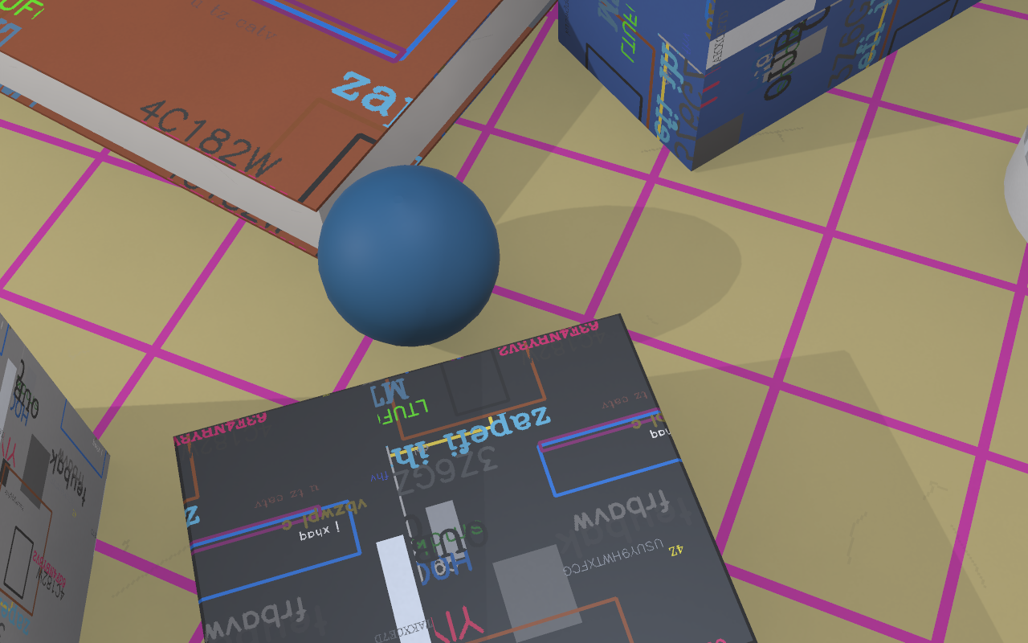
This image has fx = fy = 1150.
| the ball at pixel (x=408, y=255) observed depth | 23.4 centimetres |
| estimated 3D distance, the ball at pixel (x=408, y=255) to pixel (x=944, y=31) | 17.1 centimetres |
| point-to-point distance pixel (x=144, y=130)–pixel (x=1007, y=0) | 23.2 centimetres |
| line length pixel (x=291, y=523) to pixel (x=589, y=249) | 10.4 centimetres |
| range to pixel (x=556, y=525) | 20.9 centimetres |
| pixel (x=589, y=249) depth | 27.7 centimetres |
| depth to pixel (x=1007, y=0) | 31.6 centimetres |
